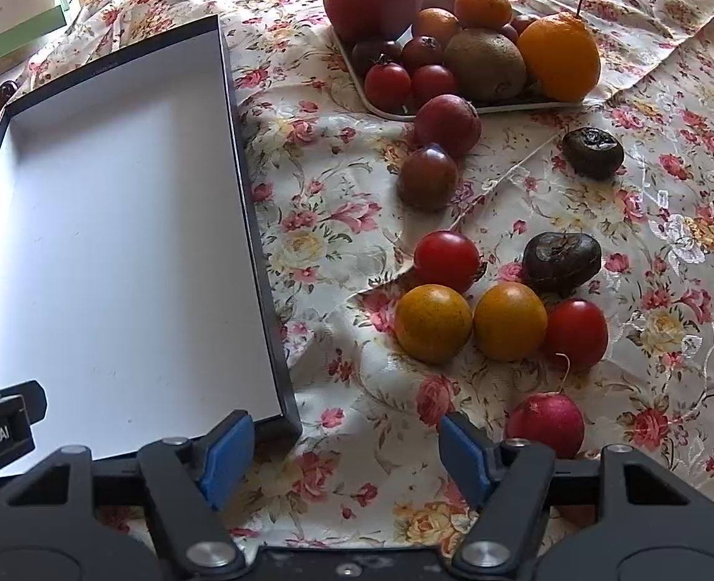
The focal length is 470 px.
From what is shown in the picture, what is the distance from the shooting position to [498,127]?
30.7cm

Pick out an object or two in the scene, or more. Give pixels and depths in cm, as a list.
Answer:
- white plate (383, 108): 30.0 cm
- red radish (545, 425): 18.7 cm

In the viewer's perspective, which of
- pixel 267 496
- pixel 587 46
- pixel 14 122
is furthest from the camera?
pixel 14 122

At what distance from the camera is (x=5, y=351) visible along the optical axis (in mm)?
241

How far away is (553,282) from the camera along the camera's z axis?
22.3 centimetres

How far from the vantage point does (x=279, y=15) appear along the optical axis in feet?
1.201

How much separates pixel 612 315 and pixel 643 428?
0.210 feet

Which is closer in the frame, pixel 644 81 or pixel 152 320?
pixel 152 320

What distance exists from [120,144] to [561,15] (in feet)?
1.136

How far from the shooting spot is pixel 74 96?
324 millimetres

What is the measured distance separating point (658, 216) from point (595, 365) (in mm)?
119

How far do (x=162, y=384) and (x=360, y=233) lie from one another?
5.31 inches

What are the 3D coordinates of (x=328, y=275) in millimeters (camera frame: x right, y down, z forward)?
(-16, -8, 253)

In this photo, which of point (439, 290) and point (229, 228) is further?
point (229, 228)

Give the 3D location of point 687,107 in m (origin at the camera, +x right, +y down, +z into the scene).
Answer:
(0.295, -0.167, 0.318)

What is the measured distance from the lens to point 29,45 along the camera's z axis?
1.934ft

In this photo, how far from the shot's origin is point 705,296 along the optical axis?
9.03 inches

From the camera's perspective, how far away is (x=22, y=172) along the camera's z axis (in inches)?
12.49
